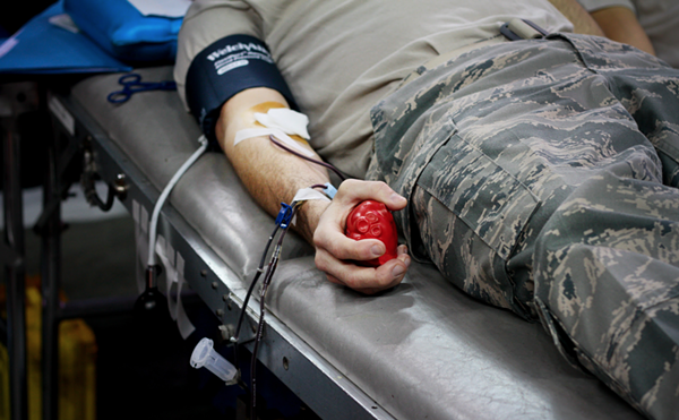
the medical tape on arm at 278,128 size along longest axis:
0.3 feet.
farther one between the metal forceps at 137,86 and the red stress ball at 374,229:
The metal forceps.
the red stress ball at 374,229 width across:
0.2 feet.
